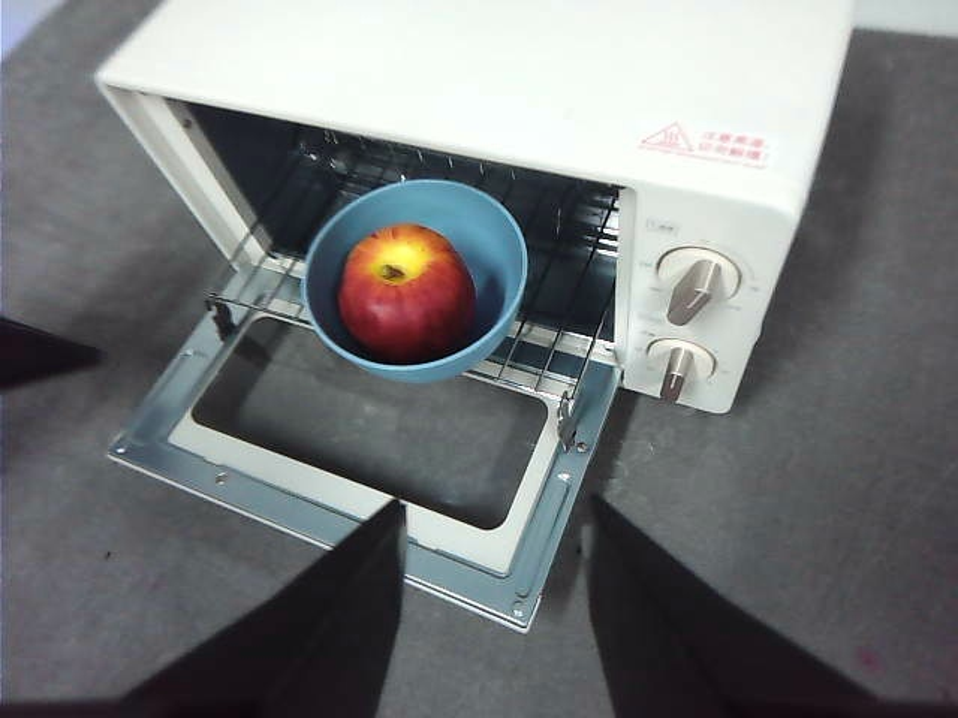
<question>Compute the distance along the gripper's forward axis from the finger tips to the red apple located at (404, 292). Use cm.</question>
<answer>21.9cm</answer>
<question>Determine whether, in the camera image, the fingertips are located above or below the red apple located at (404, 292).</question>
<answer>below</answer>
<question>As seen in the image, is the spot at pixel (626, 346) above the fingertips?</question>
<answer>yes</answer>
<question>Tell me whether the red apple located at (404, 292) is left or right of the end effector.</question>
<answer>left</answer>
